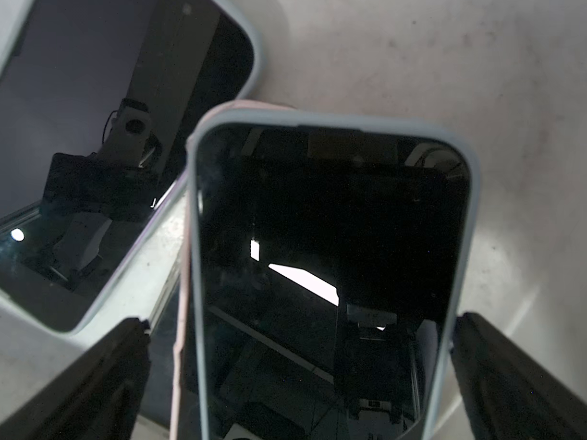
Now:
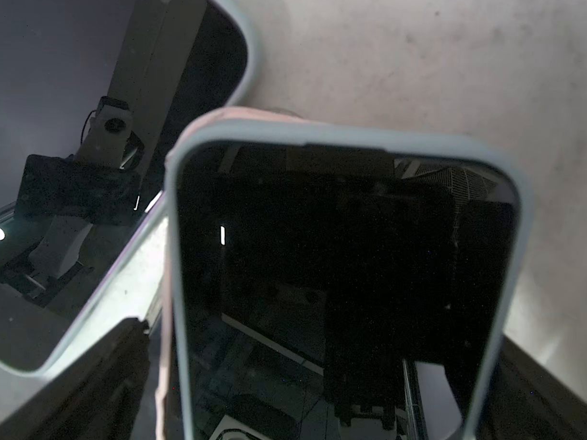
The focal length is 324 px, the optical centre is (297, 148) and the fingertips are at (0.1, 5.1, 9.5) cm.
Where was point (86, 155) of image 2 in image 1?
[107, 154]
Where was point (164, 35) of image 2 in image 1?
[184, 42]
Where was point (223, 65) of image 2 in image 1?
[233, 66]
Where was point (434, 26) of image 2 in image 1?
[412, 33]
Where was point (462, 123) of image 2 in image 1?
[439, 116]
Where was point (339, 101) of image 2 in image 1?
[332, 97]
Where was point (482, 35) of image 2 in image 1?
[453, 41]
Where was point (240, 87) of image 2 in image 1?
[247, 84]
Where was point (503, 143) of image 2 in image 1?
[475, 134]
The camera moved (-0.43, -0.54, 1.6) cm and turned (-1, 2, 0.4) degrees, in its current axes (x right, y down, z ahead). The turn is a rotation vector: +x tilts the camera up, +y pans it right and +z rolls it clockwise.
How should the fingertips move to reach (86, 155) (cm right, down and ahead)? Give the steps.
Same point in image 1: (107, 154)
Lens distortion: small, but non-square pixels can throw off triangulation
Depth by eye ≈ 10.0 cm
Right of the camera = (x - centre x) × depth / focal length = (86 - 297) × 10.0 / 324 = -6.5 cm
Down from the camera = (y - centre y) × depth / focal length = (155 - 148) × 10.0 / 324 = 0.2 cm
From the fingertips = (right, down, depth) - fingertips = (-6.5, 0.2, 10.0) - (0.1, 5.1, 9.5) = (-6.6, -4.9, 0.5) cm
Between the fingers? no
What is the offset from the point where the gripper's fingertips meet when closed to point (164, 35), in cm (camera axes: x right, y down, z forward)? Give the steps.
Same point in image 1: (184, 42)
Lens distortion: small
Corrected for the turn = (184, 42) rotated by (1, -2, -0.4) degrees = (170, 35)
Shift in x = 170 - 164 = 6 px, too small to triangulate
Depth by eye ≈ 9.0 cm
Right of the camera ≈ -3.7 cm
Down from the camera ≈ -2.9 cm
From the fingertips = (right, down, depth) - fingertips = (-3.7, -2.9, 9.0) - (0.1, 5.1, 9.5) = (-3.8, -8.0, -0.5) cm
Between the fingers? no
